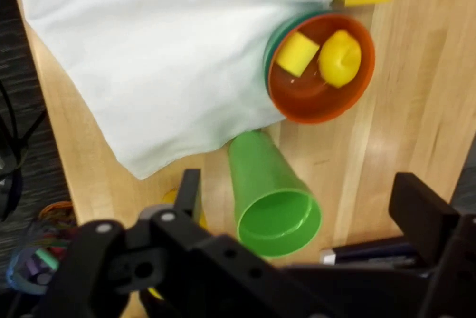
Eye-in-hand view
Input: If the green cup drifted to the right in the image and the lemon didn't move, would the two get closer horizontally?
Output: yes
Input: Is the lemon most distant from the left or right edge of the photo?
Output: left
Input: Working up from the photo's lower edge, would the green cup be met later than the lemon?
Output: no
